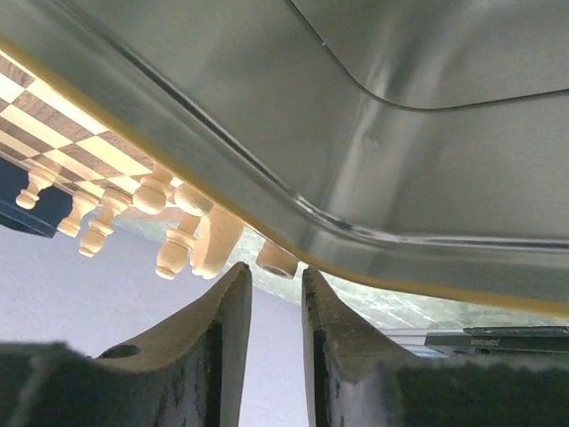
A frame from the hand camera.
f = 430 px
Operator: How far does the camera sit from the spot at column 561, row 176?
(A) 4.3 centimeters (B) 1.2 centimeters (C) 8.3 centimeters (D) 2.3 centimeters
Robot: C
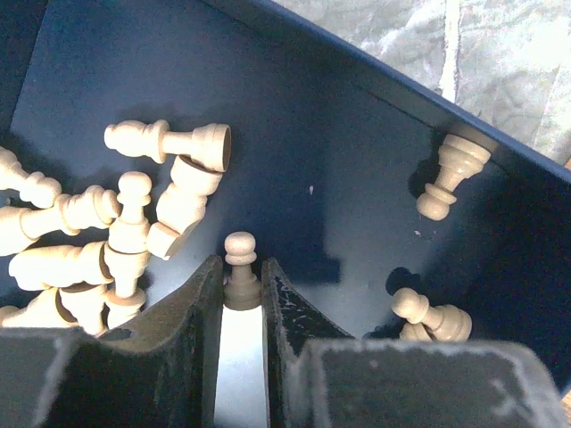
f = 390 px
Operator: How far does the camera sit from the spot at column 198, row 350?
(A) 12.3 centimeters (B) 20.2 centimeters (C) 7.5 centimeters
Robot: C
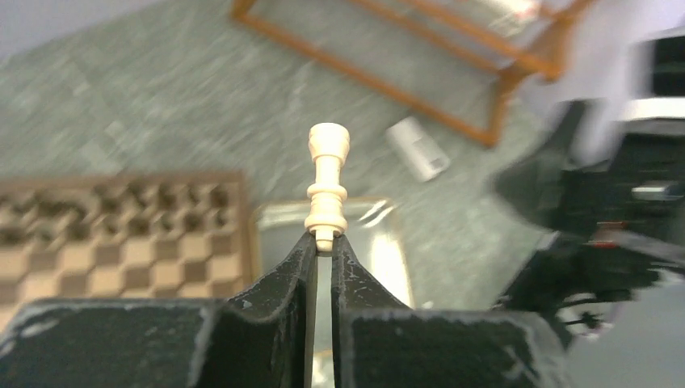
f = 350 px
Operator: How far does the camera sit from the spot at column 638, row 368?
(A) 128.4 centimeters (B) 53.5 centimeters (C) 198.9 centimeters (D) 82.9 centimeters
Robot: B
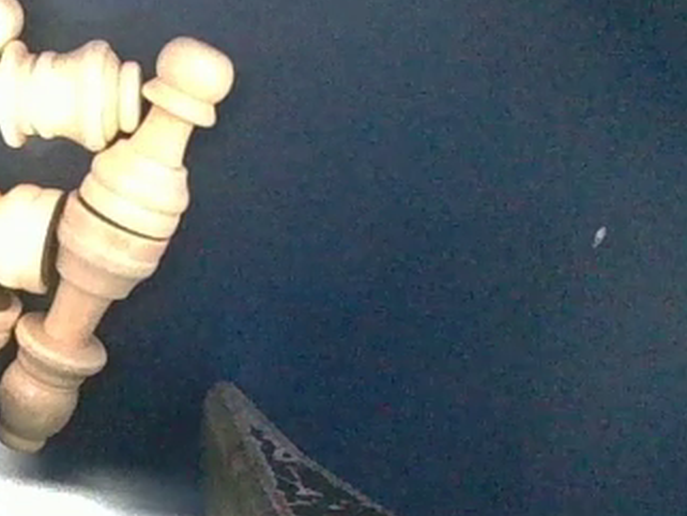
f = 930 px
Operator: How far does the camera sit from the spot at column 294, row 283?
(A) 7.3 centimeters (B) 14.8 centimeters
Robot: B
